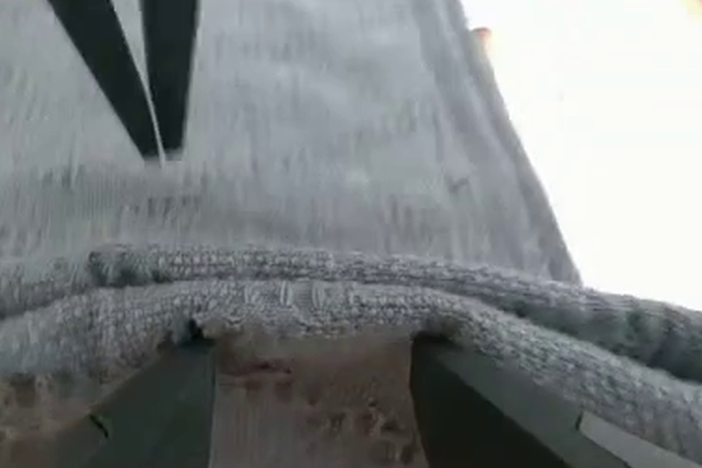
how far is the cloth @ column 283, row 326 away from the gripper tips
(in centimeters) -> 1 centimeter
